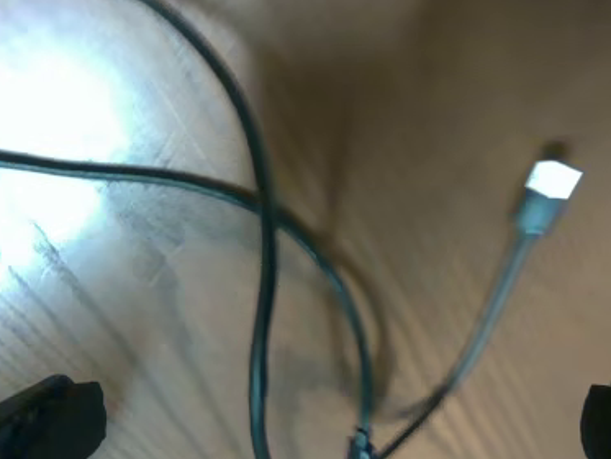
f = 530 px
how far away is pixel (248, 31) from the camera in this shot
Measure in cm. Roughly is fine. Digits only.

18

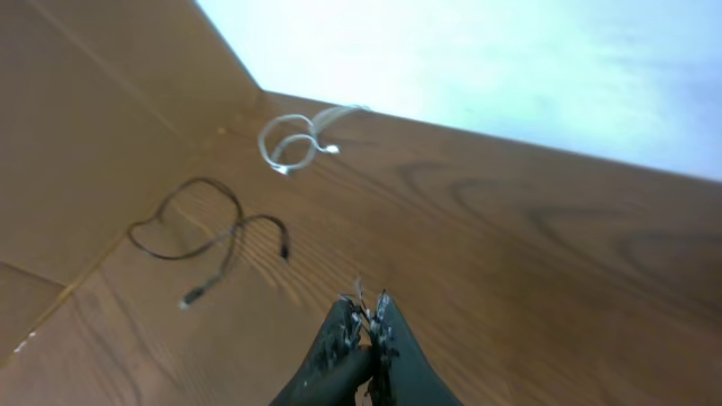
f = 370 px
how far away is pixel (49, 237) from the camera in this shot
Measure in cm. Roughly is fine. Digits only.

69

